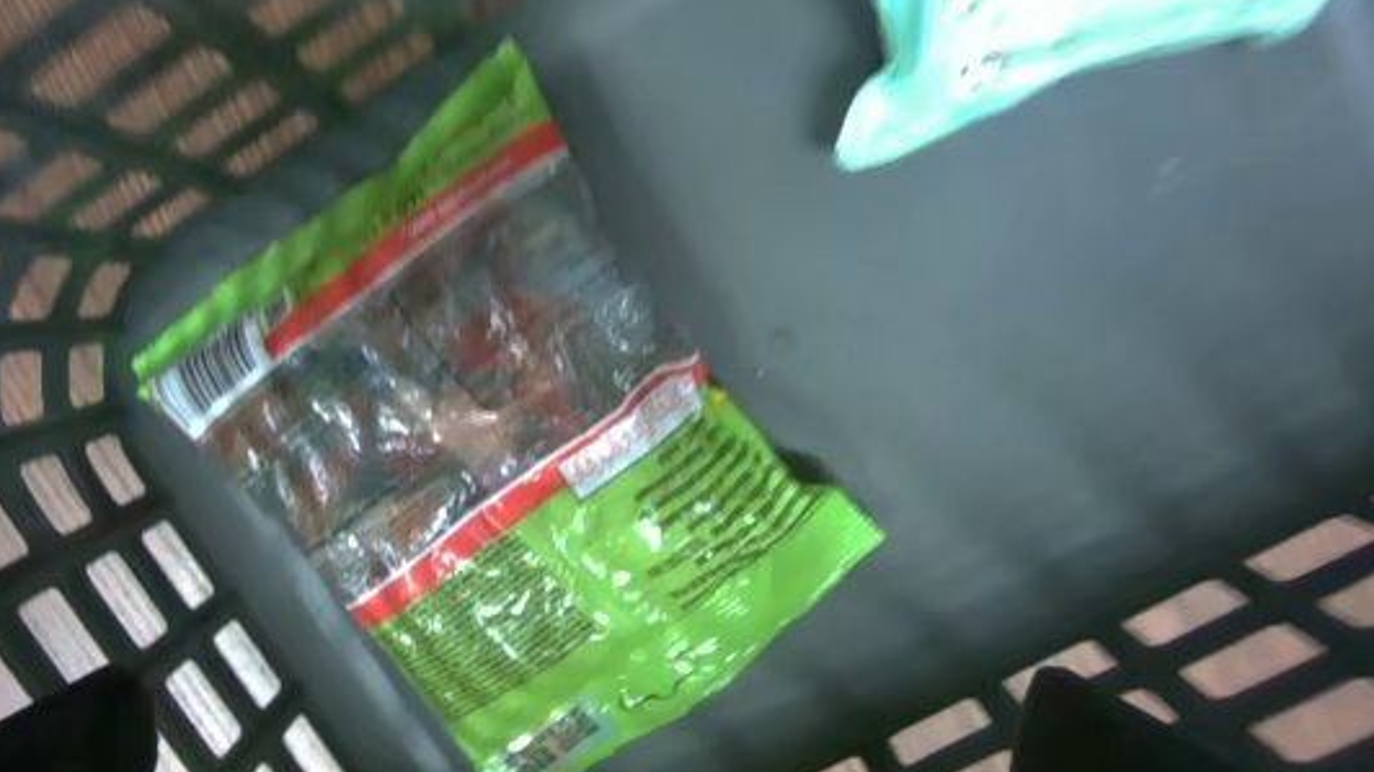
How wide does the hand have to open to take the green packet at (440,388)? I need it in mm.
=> The green packet at (440,388) measures 118 mm across.
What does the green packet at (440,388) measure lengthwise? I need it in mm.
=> The overall length of the green packet at (440,388) works out to 176 mm.
